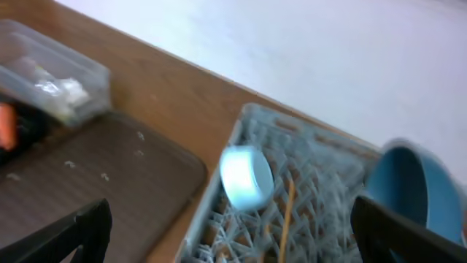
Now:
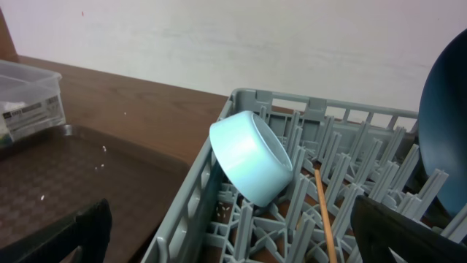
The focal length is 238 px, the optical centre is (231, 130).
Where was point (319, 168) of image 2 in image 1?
[296, 178]
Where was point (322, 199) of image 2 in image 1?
[288, 207]
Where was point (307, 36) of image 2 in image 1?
[319, 57]
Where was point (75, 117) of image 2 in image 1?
[115, 98]
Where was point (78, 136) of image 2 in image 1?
[122, 122]
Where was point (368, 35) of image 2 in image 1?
[371, 70]
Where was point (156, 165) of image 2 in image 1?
[179, 157]
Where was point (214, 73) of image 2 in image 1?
[233, 65]
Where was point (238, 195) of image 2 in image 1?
hidden
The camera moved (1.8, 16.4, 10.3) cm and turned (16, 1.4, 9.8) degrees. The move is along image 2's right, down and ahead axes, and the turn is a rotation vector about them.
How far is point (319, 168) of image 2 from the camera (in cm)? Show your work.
Same point in image 1: (296, 178)
Lens distortion: small
Corrected for the turn = (296, 178) rotated by (-16, -1.4, -9.8) degrees = (310, 239)
Parallax in y = 239 - 168 = 71 px
Pixels from centre = 239 - 130 = 109 px
Depth = (focal length * move down - pixels from centre * move ahead) / parallax = (238 * 16.4 - 109 * 10.3) / 71 = (3903.2 - 1122.7) / 71 = 2780.5 / 71 = 39.2 cm
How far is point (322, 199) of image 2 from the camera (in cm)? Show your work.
Same point in image 1: (288, 207)
Lens distortion: small
Corrected for the turn = (288, 207) rotated by (-16, -1.4, -9.8) degrees = (309, 276)
Parallax in y = 276 - 199 = 77 px
Pixels from centre = 276 - 130 = 146 px
Depth = (focal length * move down - pixels from centre * move ahead) / parallax = (238 * 16.4 - 146 * 10.3) / 77 = (3903.2 - 1503.8) / 77 = 2399.4 / 77 = 31.2 cm
